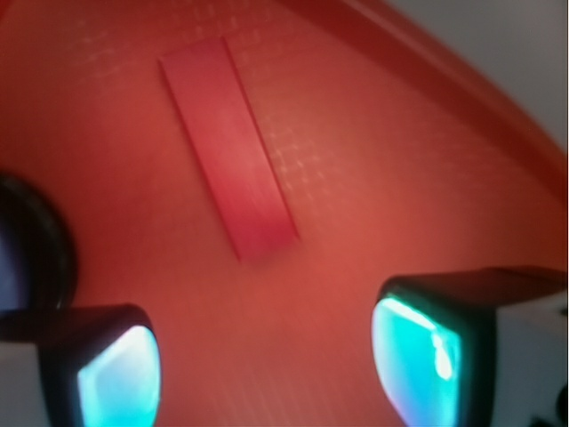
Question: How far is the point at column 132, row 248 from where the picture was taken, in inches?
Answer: 6 inches.

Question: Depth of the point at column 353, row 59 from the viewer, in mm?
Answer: 143 millimetres.

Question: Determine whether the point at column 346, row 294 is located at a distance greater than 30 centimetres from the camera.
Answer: Nope.

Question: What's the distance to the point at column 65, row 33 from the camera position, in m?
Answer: 0.12 metres.

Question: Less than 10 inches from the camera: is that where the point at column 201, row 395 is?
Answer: Yep.

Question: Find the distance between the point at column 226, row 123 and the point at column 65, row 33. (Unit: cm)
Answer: 8 centimetres.

